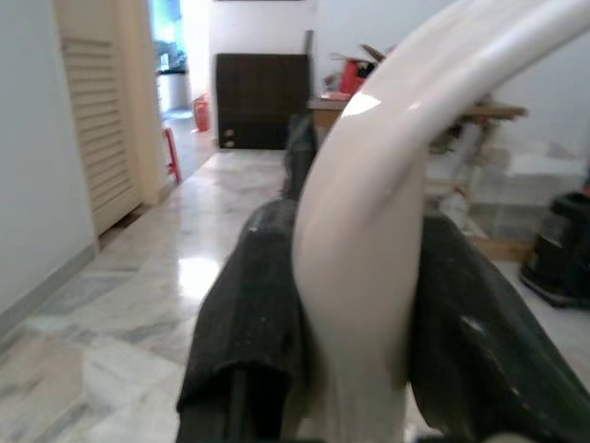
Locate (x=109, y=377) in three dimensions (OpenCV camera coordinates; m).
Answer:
(-0.502, 0.420, 1.038)

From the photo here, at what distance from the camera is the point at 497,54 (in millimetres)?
64

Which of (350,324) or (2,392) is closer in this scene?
(350,324)

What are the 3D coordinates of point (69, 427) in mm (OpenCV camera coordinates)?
(-532, 483, 908)

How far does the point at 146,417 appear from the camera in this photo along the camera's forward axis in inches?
36.70

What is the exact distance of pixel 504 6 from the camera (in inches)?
2.56

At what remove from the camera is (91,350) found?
1.125 metres

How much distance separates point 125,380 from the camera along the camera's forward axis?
3.376 feet

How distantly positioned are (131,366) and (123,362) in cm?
3.2

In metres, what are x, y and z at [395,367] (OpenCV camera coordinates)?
(0.017, 0.025, 0.067)

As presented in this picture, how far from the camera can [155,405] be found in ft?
3.155

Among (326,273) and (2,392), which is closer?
(326,273)

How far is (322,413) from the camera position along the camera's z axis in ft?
0.232

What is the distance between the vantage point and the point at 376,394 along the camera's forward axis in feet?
0.224

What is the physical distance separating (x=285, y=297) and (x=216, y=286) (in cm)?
1.3

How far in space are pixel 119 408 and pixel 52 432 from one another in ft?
0.466

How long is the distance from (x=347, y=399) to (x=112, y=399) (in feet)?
3.627

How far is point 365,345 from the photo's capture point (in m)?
0.063
